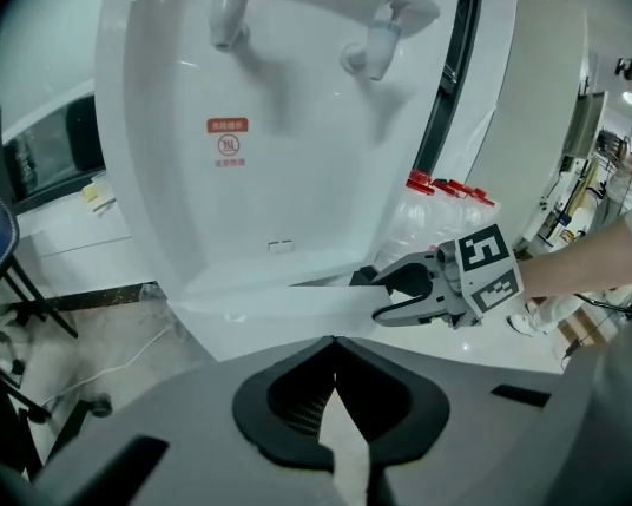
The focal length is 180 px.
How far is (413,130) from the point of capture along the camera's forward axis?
0.503 ft

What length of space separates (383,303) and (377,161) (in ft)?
0.629

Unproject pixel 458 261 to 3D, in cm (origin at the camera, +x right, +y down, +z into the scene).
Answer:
(16.2, 1.0, 16.8)

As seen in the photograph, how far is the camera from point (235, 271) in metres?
0.210

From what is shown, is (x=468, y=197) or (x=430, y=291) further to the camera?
(x=468, y=197)

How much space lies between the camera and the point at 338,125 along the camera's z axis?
152 mm

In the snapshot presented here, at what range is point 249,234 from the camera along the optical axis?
203 mm

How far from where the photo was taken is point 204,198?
6.18 inches

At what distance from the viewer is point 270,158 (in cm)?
15.7

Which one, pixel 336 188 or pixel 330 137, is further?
pixel 336 188

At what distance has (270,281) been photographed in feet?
0.707

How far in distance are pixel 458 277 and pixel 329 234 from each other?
175 millimetres

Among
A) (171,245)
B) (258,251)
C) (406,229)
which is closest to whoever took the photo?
(171,245)

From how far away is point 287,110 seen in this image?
0.131 meters

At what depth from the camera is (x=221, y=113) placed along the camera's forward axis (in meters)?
0.115

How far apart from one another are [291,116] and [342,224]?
0.483 feet

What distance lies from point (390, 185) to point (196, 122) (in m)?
0.211

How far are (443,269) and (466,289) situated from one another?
0.191ft

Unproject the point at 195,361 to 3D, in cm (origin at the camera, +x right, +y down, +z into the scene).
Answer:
(-36.7, 32.4, 44.0)

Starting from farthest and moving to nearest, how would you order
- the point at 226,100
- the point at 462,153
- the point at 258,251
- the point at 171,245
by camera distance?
the point at 462,153 → the point at 258,251 → the point at 171,245 → the point at 226,100

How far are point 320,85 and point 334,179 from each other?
0.098m

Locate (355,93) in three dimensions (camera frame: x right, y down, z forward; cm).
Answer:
(3.4, -15.1, 13.1)
